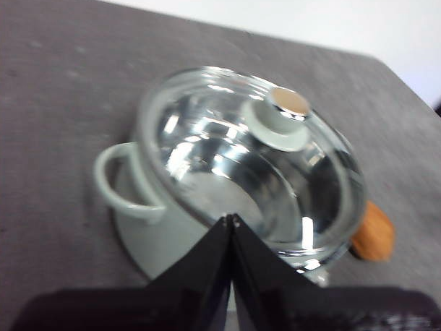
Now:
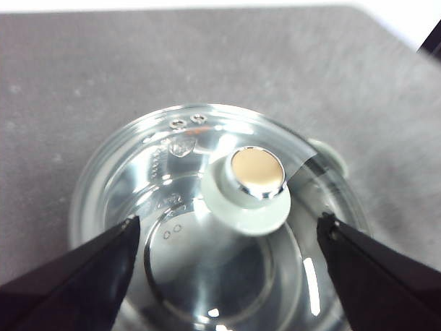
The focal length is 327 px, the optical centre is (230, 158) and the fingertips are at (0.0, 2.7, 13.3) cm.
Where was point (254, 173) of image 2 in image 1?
[287, 104]
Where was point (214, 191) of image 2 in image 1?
[251, 118]
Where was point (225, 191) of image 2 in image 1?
[261, 116]
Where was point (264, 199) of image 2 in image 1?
[292, 119]
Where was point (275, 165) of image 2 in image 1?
[302, 105]
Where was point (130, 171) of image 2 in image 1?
[186, 104]
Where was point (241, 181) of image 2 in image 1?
[277, 104]
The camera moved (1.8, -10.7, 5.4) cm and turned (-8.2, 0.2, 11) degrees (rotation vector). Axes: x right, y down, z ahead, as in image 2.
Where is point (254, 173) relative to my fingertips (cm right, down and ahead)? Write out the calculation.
Match in image 1: (287, 104)
Lens distortion: small
Without the rotation = (287, 104) rotated by (8.2, -0.2, -11) degrees = (272, 44)
Parallax in y = 44 - 173 = -129 px
Pixels from centre = 44 - 158 = -114 px
Depth = (focal length × move down - pixels from centre × move ahead) / parallax = (327 × (-10.7) - (-114) × 5.4) / (-129) = (-3498.9 - (-615.6)) / (-129) = -2883.3 / (-129) = 22.4 cm
Right of the camera = (x - centre x) × depth / focal length = (254 - 230) × 22.4 / 327 = 1.6 cm
Down from the camera = (y - centre y) × depth / focal length = (173 - 158) × 22.4 / 327 = 1.0 cm
Offset = (right, down, depth) - fingertips = (1.6, 1.0, 22.4) - (0.0, 2.7, 13.3) = (1.6, -1.7, 9.1) cm
Between the fingers? no
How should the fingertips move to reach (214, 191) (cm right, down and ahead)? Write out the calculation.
Match in image 1: (251, 118)
Lens distortion: small
Without the rotation = (251, 118) rotated by (8.2, -0.2, -11) degrees = (238, 66)
Parallax in y = 66 - 191 = -125 px
Pixels from centre = 66 - 158 = -92 px
Depth = (focal length × move down - pixels from centre × move ahead) / parallax = (327 × (-10.7) - (-92) × 5.4) / (-125) = (-3498.9 - (-496.8)) / (-125) = -3002.1 / (-125) = 24.0 cm
Right of the camera = (x - centre x) × depth / focal length = (214 - 230) × 24.0 / 327 = -1.2 cm
Down from the camera = (y - centre y) × depth / focal length = (191 - 158) × 24.0 / 327 = 2.4 cm
Offset = (right, down, depth) - fingertips = (-1.2, 2.4, 24.0) - (0.0, 2.7, 13.3) = (-1.2, -0.3, 10.7) cm
Between the fingers? no
